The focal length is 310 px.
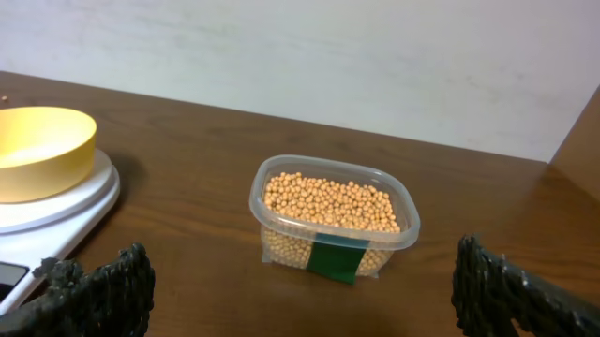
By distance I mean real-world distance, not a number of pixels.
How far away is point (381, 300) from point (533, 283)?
0.24 meters

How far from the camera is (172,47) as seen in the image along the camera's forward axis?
0.55 metres

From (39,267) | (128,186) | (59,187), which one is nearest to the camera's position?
(39,267)

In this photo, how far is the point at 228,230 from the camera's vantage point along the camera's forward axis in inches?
13.02

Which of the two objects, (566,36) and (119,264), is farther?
(566,36)

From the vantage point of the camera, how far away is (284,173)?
333mm

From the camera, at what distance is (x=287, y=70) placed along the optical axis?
571 millimetres

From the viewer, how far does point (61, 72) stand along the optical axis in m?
0.58

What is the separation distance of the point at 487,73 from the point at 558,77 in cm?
13.8

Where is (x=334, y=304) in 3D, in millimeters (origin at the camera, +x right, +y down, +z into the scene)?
(33, 124, 272)

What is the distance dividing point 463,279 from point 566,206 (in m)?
0.57

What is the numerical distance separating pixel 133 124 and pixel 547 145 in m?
0.82

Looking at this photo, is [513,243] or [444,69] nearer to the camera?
[513,243]

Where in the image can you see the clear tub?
(255, 203)

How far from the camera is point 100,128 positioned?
1.569 feet

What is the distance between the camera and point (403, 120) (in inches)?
24.35

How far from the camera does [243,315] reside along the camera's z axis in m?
0.25

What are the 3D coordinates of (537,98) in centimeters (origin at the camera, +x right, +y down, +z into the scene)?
(47.4, -13.4, 59.3)
